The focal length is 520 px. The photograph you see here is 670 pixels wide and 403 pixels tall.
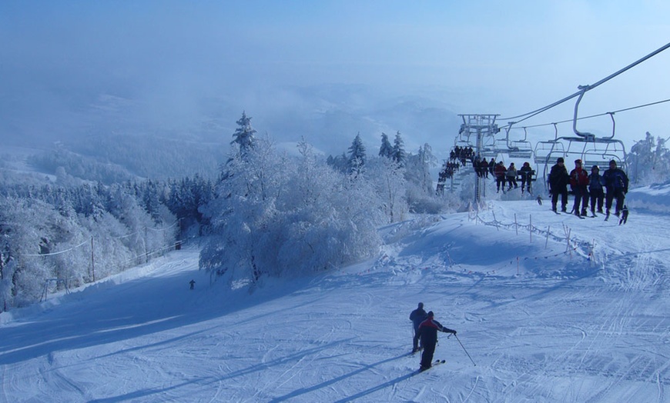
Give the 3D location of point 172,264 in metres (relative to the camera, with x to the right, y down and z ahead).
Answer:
(-19.51, 7.64, 63.09)

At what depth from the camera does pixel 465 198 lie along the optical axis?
7619 cm

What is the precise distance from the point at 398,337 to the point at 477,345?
2.92m

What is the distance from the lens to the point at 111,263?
6519 centimetres

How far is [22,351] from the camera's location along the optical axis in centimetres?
2372

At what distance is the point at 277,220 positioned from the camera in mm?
34812

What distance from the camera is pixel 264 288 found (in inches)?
1294

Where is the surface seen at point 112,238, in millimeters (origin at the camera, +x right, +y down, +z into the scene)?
(-28780, 4821, 67688)

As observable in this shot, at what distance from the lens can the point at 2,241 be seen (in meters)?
48.5

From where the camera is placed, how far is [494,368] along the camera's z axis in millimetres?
14828

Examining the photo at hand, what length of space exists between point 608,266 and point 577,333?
7.88 metres

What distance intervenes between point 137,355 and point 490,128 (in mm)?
20388

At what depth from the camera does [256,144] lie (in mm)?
36562

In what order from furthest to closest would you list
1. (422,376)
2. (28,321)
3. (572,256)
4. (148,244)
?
(148,244)
(28,321)
(572,256)
(422,376)

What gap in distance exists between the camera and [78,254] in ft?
187

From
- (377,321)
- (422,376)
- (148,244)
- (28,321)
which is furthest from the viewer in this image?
(148,244)

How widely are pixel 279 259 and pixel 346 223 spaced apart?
4.83m

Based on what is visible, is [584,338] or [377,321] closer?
[584,338]

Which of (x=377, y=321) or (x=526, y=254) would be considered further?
(x=526, y=254)

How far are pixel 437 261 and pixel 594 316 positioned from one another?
39.2ft

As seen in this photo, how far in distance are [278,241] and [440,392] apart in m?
22.3

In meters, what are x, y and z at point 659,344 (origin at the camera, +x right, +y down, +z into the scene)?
(9.52, 4.19, 15.38)
